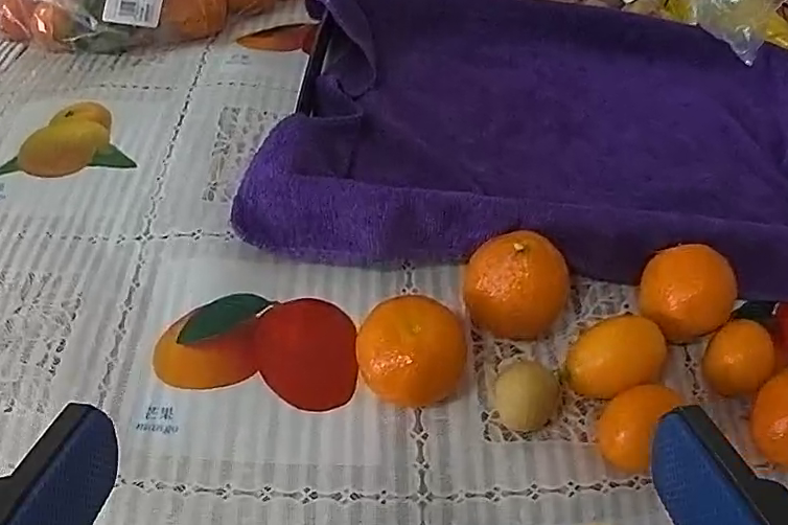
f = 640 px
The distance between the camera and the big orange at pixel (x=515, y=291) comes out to 9 in.
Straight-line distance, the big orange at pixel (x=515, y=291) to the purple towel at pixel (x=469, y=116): 6 in.
